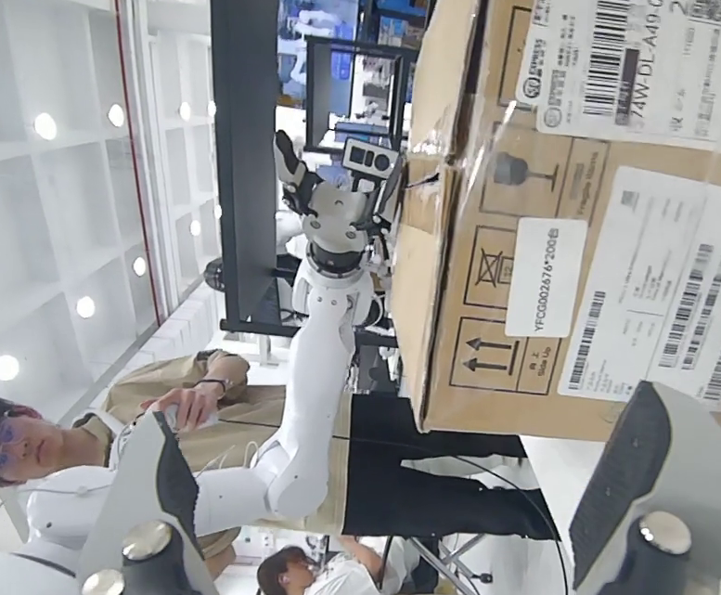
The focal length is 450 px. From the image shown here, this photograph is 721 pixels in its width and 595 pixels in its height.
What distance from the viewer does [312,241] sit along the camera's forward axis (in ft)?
1.697

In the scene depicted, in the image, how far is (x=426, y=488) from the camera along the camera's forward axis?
0.953 m

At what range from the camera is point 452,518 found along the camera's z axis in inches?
36.93

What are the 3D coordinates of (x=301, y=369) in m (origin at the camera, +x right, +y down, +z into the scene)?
(-0.082, 0.106, 0.613)

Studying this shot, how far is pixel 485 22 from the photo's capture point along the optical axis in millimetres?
169

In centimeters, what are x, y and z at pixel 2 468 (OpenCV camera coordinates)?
(-80.1, 38.3, 102.2)

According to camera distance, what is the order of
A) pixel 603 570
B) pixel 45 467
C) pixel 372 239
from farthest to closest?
1. pixel 45 467
2. pixel 372 239
3. pixel 603 570

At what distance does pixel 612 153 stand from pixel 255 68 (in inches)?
32.12

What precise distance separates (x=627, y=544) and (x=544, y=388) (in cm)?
15.1

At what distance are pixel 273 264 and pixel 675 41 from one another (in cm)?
96.0

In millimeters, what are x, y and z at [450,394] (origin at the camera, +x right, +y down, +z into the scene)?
(41, 48, 205)

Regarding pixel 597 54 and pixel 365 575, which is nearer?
pixel 597 54

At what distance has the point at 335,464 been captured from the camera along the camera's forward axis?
0.912 meters

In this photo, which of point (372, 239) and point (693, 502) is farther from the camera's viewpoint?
point (372, 239)

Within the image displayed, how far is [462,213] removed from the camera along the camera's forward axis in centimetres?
18.4

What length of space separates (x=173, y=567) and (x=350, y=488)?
0.928 m

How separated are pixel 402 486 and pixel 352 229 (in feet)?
2.230

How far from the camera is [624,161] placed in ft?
0.584

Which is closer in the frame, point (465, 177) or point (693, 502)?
point (693, 502)

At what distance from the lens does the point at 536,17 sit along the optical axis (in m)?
0.169

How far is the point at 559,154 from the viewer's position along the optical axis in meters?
0.178

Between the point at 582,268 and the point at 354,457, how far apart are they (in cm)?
86.7

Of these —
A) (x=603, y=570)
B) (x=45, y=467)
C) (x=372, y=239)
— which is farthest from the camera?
(x=45, y=467)
